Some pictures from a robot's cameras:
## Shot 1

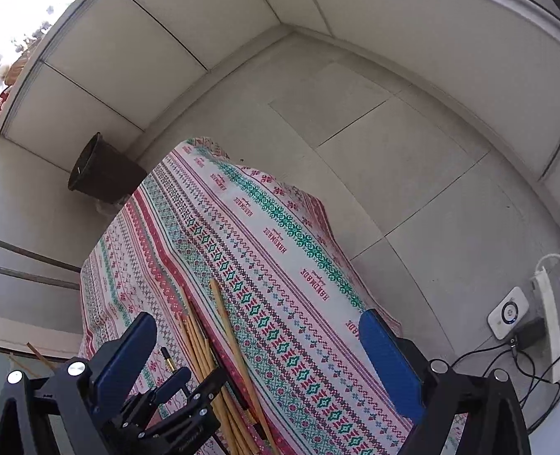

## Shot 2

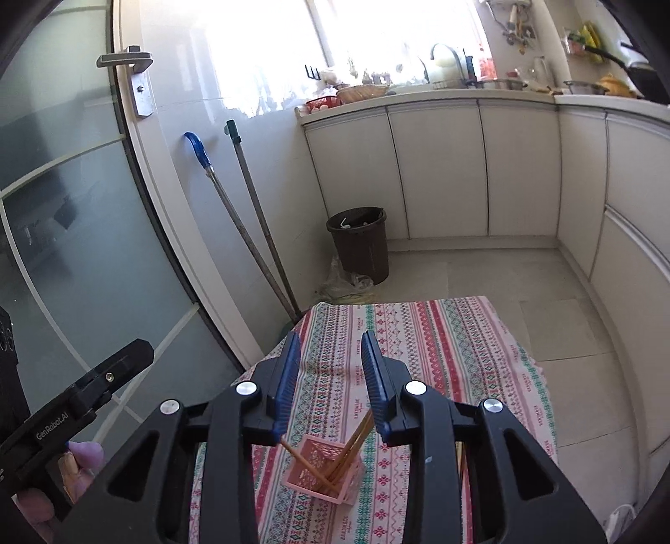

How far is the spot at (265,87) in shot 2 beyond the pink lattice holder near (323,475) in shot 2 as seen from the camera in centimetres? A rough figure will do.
approximately 54 cm

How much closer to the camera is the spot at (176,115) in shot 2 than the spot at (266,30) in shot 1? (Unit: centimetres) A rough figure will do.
41 cm

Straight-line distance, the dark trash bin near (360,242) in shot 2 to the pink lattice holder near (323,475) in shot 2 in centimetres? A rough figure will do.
approximately 86 cm

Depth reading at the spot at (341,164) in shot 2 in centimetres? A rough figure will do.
approximately 112 cm

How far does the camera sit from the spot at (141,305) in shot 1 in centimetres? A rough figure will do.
approximately 35 cm

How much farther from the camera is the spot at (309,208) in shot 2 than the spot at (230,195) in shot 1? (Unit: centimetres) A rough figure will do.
78 cm

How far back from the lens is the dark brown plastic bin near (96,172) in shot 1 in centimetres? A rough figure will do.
approximately 76 cm

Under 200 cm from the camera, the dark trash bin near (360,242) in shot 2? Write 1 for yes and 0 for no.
1

